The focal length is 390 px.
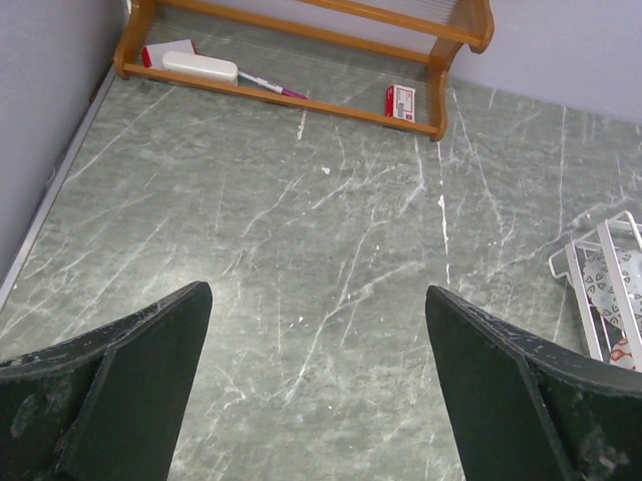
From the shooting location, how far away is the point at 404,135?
629 mm

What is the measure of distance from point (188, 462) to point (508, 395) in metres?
0.383

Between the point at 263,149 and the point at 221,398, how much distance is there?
0.333 m

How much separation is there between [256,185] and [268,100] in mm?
151

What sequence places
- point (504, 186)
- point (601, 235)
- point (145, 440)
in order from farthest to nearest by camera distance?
point (504, 186) → point (601, 235) → point (145, 440)

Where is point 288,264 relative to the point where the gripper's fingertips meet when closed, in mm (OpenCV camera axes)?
(-40, 7, 341)

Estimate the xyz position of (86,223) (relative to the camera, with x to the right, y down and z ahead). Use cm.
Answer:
(-27.5, -2.3, 46.0)

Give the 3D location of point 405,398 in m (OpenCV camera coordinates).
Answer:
(0.098, 0.177, 0.446)

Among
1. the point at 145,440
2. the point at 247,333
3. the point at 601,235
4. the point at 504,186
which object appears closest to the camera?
the point at 145,440

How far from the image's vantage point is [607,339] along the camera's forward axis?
50.9cm

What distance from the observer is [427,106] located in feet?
2.184

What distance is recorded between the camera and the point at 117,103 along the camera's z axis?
54.3cm

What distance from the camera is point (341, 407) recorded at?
0.427 m

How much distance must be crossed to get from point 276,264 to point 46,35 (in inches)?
14.68

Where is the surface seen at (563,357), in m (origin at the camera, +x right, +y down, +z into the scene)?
(0.050, 0.024, 0.080)

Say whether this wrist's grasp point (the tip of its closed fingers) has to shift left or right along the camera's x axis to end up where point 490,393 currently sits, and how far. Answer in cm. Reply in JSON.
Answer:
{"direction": "right", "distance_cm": 3.9}

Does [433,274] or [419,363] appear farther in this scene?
[433,274]

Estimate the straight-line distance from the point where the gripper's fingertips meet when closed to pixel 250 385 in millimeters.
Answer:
310

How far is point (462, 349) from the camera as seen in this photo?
109 millimetres

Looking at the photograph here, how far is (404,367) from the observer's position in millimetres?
461

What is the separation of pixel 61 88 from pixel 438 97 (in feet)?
1.782

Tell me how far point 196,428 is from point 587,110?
2.858 feet

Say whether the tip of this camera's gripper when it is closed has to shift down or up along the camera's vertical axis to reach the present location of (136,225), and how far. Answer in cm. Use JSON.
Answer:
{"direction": "up", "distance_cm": 3.9}

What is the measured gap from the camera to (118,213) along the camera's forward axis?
1.554ft

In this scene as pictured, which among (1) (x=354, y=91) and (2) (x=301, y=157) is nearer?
(2) (x=301, y=157)

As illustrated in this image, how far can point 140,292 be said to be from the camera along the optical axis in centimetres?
43.8

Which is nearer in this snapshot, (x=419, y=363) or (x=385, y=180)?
(x=419, y=363)
